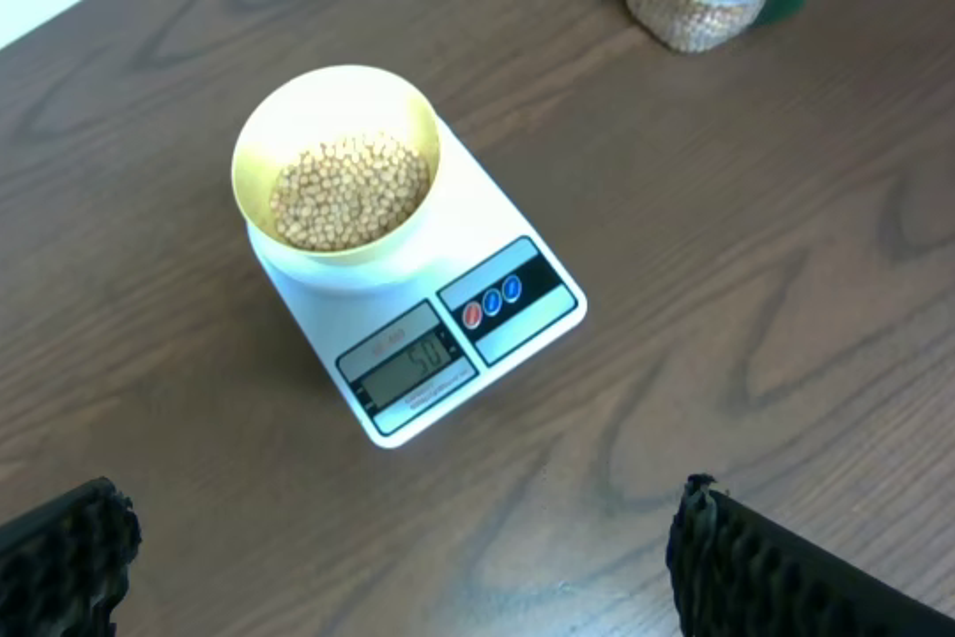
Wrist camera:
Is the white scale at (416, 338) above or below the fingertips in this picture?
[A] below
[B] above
B
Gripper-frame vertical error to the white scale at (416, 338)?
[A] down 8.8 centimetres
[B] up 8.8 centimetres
A
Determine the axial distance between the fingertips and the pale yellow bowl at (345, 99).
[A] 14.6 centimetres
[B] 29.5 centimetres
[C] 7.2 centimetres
B
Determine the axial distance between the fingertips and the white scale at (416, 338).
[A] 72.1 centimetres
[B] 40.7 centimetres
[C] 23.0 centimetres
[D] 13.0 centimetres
C
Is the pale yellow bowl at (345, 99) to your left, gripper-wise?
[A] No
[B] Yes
B
